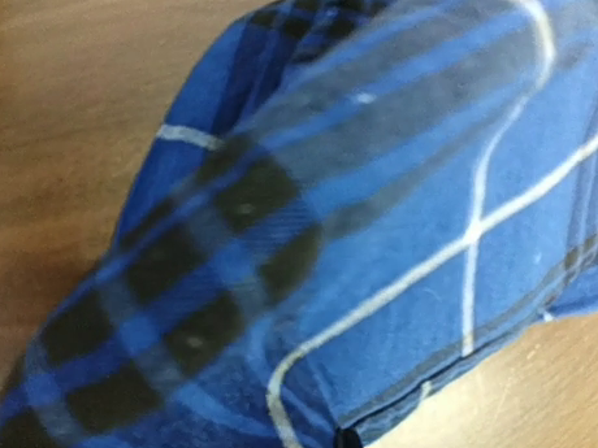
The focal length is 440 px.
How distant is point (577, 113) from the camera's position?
9.5 cm

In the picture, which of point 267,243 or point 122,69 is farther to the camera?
point 122,69

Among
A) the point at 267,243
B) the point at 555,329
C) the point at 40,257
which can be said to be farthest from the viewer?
the point at 555,329

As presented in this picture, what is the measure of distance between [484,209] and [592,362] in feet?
0.439

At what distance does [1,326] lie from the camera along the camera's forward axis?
0.095 meters

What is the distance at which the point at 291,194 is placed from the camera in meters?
0.080

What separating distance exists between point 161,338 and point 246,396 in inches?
0.78

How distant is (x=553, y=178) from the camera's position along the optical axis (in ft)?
0.326

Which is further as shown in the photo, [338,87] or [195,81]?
[195,81]

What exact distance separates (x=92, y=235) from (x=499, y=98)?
10.4 cm

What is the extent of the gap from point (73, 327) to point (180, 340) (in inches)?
1.08

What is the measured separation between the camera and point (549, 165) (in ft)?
0.318

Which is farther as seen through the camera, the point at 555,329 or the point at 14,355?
the point at 555,329

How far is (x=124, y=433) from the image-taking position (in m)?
0.076

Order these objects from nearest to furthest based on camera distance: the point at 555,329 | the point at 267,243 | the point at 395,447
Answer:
the point at 267,243
the point at 395,447
the point at 555,329

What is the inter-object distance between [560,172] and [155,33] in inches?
4.78

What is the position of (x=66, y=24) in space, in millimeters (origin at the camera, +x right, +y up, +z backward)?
(-70, 59, -109)

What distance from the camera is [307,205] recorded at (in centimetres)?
8.0

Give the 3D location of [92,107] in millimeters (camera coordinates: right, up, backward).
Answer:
(-58, 32, -110)

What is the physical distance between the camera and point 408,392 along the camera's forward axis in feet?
0.376

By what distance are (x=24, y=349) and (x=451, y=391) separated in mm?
132

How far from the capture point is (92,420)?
76 mm

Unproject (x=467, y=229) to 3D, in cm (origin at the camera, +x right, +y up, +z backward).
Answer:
(3.7, -0.1, -9.2)
